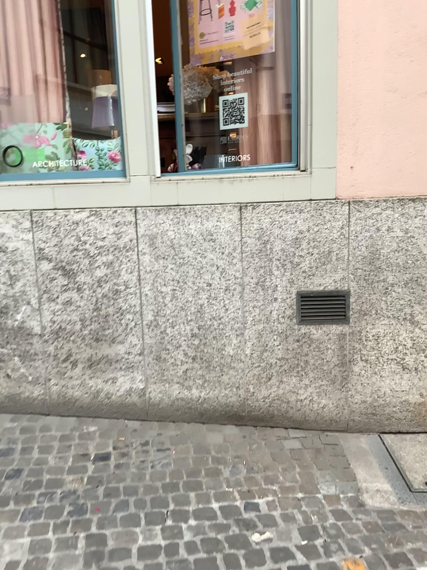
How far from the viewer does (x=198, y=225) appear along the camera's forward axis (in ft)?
9.22

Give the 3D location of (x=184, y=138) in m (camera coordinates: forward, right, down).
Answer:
(3.31, -0.20, -0.98)

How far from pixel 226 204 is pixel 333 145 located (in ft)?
2.29

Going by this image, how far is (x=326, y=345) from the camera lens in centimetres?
287

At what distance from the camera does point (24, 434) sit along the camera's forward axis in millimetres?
2732

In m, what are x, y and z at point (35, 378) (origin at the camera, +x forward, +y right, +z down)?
(3.00, -1.12, 0.63)

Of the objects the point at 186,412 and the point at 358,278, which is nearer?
the point at 358,278

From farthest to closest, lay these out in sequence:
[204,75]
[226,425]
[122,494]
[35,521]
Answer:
[204,75]
[226,425]
[122,494]
[35,521]

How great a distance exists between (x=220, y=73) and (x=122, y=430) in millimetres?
2473

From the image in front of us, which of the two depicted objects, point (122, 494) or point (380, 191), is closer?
point (122, 494)

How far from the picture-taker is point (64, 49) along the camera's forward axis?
10.3 ft

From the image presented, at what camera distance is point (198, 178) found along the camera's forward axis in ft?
9.16

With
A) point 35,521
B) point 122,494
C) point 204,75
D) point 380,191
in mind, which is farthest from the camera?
point 204,75

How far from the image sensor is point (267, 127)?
3.15 meters

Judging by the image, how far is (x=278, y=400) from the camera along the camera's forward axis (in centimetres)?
295

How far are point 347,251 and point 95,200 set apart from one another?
4.98 feet

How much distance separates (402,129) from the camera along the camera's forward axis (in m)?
2.67

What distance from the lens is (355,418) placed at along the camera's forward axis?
9.63ft

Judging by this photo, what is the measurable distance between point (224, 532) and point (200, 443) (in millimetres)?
735

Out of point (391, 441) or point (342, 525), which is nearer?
point (342, 525)

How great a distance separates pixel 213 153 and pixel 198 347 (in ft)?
4.75

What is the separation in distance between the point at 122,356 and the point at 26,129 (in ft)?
5.21

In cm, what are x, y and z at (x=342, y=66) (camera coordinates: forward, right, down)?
(263, 72, -118)
